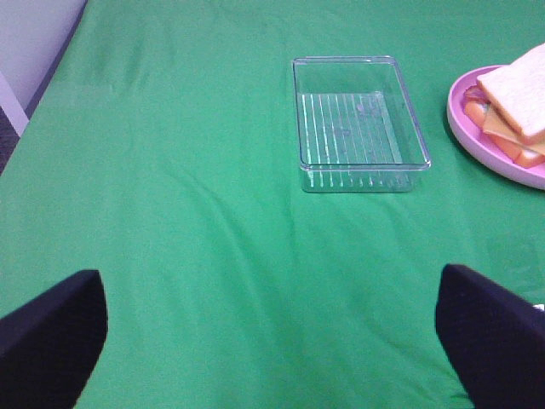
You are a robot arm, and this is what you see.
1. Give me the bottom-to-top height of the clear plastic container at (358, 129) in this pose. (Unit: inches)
approx. 1.7 inches
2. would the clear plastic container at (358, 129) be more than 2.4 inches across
yes
